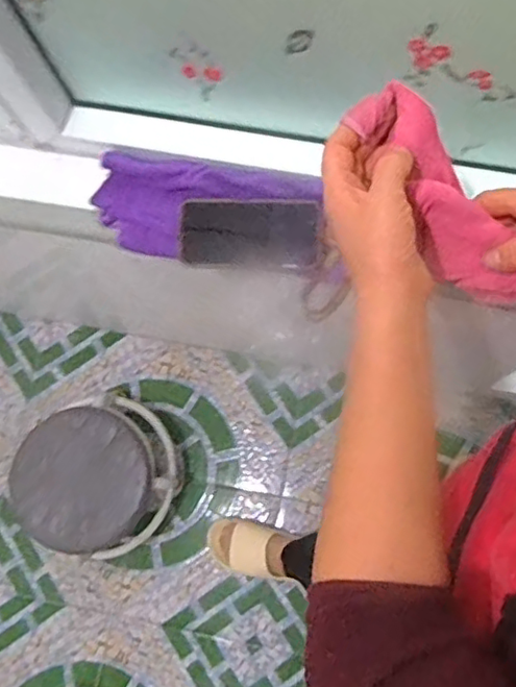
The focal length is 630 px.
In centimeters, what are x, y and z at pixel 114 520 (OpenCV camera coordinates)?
(-26.1, 32.4, 115.6)

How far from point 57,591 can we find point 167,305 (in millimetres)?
649

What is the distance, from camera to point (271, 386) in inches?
54.71

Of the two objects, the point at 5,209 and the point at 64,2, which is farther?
the point at 5,209

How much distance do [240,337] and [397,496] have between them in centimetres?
109.2

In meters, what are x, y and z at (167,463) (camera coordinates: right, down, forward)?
(-0.184, 0.247, 1.297)

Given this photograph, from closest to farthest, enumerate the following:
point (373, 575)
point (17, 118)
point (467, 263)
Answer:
point (373, 575) < point (467, 263) < point (17, 118)

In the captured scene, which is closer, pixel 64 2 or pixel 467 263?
pixel 467 263

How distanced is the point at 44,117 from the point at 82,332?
761 mm

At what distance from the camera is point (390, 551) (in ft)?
1.118

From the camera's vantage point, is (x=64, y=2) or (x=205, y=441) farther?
(x=205, y=441)

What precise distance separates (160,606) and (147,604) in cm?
2.6

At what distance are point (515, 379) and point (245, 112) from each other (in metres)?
0.817

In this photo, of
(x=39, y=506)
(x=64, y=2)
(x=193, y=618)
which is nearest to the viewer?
(x=64, y=2)

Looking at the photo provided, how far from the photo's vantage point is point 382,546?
34.3 cm

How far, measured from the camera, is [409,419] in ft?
1.200

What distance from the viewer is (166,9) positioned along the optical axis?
58.2 centimetres

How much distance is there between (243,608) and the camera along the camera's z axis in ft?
4.246

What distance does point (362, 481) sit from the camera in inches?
14.01

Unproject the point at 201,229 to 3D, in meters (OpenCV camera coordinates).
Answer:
(-0.064, -0.131, 0.734)

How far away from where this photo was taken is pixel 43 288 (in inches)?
57.60

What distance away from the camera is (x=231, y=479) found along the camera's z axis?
136.1 centimetres

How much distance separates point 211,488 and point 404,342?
1047 millimetres
